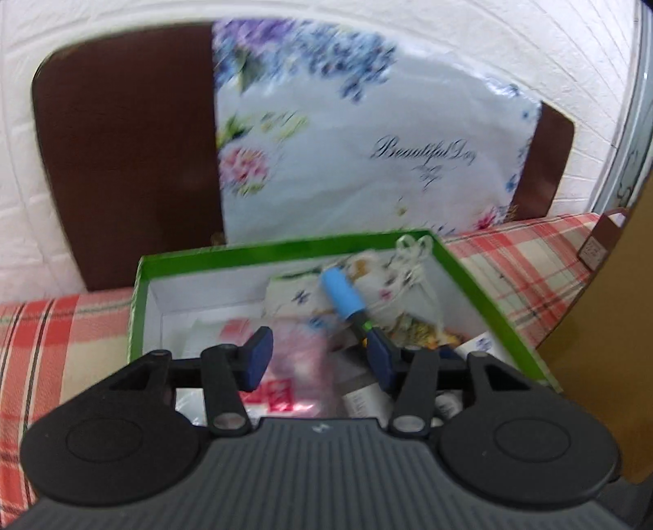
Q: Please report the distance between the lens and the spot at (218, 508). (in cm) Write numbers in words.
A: four centimetres
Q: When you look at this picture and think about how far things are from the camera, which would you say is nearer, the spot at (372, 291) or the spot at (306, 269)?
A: the spot at (372, 291)
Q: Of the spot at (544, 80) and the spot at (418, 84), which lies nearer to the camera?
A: the spot at (418, 84)
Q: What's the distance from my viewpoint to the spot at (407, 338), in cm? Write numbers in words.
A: twenty-three centimetres
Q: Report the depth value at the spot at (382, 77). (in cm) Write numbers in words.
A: twenty-five centimetres
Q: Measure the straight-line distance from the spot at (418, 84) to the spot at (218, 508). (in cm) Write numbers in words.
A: thirty-four centimetres
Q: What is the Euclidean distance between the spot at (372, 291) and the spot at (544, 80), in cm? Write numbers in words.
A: fifty centimetres
